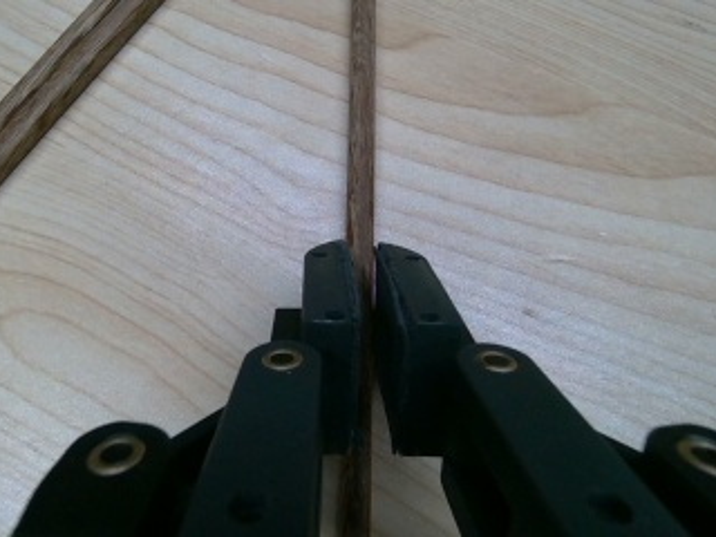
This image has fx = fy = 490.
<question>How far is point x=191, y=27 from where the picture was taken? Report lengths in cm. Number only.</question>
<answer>14.1</answer>
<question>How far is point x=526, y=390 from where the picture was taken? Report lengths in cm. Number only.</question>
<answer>6.7</answer>
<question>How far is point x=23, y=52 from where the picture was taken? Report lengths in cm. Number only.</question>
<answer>13.3</answer>
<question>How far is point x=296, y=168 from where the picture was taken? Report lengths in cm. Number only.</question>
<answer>12.7</answer>
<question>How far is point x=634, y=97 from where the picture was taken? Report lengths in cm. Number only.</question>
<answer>14.6</answer>
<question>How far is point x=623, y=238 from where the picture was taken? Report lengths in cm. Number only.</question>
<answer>12.8</answer>
